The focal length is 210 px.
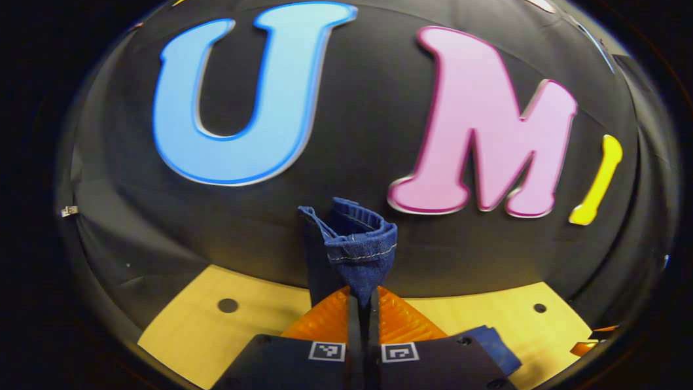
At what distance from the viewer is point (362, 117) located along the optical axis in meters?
0.232

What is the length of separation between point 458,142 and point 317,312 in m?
0.259

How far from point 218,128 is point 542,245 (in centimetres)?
67.6

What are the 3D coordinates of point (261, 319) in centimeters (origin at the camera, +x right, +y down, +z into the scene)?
(-19.6, 30.8, 35.7)

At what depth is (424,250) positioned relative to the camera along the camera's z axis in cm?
32.0

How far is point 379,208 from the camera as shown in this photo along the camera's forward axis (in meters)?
0.276

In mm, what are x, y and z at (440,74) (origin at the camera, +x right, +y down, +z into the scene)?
(115, -175, 206)

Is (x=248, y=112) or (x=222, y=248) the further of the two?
(x=222, y=248)

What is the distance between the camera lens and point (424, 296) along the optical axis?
1.367ft

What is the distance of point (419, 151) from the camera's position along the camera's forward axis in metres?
0.242

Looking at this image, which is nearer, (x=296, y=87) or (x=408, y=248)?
(x=296, y=87)

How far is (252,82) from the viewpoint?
0.217 meters

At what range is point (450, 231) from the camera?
0.966 ft

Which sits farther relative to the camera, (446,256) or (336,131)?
(446,256)

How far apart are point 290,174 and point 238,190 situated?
91 millimetres

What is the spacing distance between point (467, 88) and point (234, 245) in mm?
491

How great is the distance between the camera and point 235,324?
32.6 cm

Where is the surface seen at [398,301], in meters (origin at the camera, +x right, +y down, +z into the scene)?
(0.031, 0.077, 0.114)

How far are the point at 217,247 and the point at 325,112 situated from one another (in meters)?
0.376

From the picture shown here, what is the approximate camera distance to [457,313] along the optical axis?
0.389 meters

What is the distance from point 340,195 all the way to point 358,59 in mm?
201
